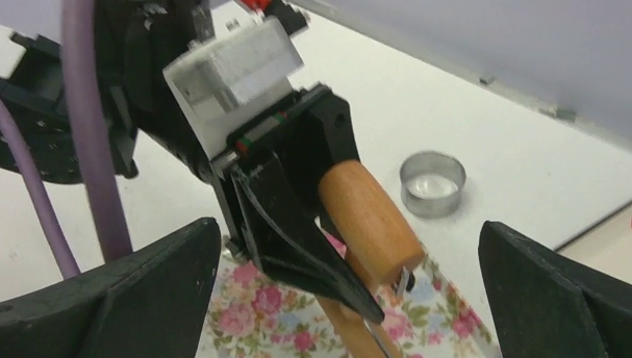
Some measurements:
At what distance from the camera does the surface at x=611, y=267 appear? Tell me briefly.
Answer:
The depth is 40.1 centimetres.
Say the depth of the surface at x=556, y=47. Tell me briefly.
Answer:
I'd say 54.6 centimetres.
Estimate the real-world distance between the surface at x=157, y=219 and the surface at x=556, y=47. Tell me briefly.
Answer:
Roughly 52.8 centimetres in a straight line.
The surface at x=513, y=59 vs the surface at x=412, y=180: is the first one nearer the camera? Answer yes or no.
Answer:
no
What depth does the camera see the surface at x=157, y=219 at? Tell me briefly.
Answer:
It's 52.7 centimetres away.
